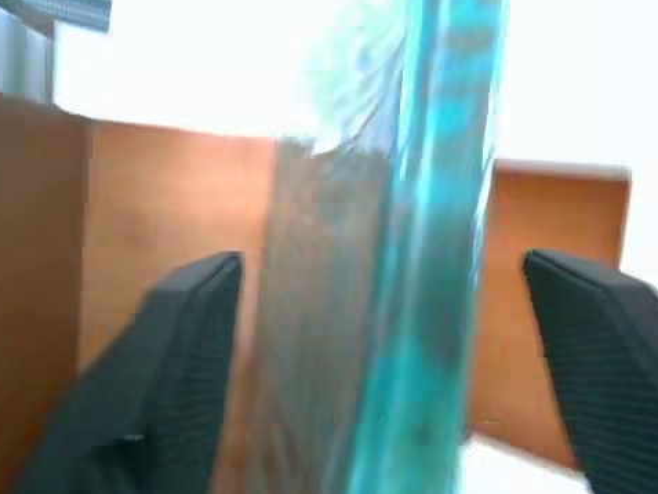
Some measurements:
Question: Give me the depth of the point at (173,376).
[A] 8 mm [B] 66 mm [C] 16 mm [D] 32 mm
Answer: [B] 66 mm

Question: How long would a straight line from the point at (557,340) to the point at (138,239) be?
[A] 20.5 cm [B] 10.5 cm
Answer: [A] 20.5 cm

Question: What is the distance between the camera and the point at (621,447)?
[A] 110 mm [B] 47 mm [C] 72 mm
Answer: [C] 72 mm

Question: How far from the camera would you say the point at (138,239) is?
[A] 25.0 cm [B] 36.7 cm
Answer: [A] 25.0 cm

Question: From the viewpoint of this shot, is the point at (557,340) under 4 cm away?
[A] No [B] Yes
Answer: [A] No

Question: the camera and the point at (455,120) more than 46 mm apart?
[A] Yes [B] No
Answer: [A] Yes

